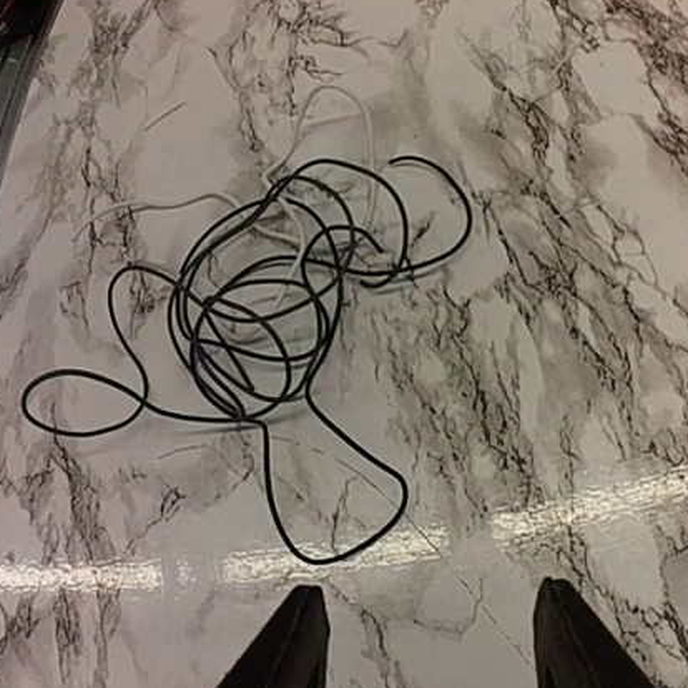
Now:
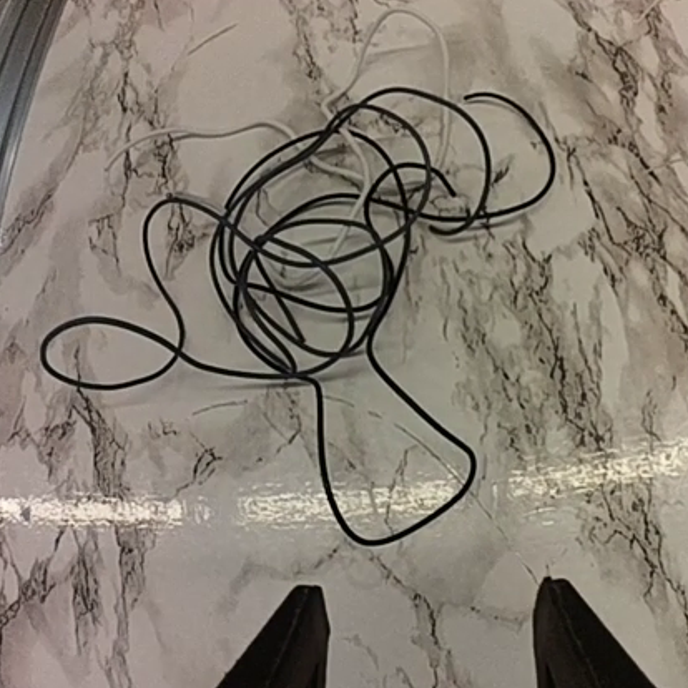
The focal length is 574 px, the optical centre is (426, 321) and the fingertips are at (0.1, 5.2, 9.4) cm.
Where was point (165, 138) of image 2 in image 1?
[125, 210]
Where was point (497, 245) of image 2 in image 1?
[421, 293]
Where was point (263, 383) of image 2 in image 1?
[218, 427]
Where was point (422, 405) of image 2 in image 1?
[358, 441]
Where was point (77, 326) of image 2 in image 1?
[52, 378]
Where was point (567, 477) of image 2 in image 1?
[493, 498]
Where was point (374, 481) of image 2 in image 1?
[320, 510]
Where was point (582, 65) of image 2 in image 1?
[497, 124]
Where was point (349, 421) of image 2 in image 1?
[296, 458]
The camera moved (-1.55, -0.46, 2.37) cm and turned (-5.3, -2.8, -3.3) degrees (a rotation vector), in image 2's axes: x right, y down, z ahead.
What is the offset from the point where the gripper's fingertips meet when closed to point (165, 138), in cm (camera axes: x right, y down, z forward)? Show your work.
In image 1: (125, 210)
Lens distortion: too large to triangulate
Depth by eye ≈ 23.7 cm
Right of the camera ≈ -12.1 cm
Down from the camera ≈ -8.4 cm
Offset = (right, down, depth) - fingertips = (-12.1, -8.4, 23.7) - (0.1, 5.2, 9.4) = (-12.2, -13.6, 14.3) cm
If I closed now, would that point be between the fingertips? no
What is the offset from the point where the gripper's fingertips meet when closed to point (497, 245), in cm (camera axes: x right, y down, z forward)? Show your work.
In image 1: (421, 293)
Lens distortion: small
Without the rotation = (421, 293) rotated by (5.3, 2.8, 3.3) degrees = (452, 240)
Parallax in x = 452 - 497 = -45 px
Pixels from centre = 452 - 426 = 26 px
Depth = (focal length × move right - pixels from centre × move ahead) / parallax = (574 × (-1.55) - 26 × 2.37) / (-45) = (-889.7 - 61.62) / (-45) = -951.32 / (-45) = 21.1 cm
Right of the camera = (x - centre x) × depth / focal length = (497 - 426) × 21.1 / 574 = 2.6 cm
Down from the camera = (y - centre y) × depth / focal length = (245 - 321) × 21.1 / 574 = -2.8 cm
Offset = (right, down, depth) - fingertips = (2.6, -2.8, 21.1) - (0.1, 5.2, 9.4) = (2.5, -8.0, 11.7) cm
If I closed now, would that point be between the fingertips? no
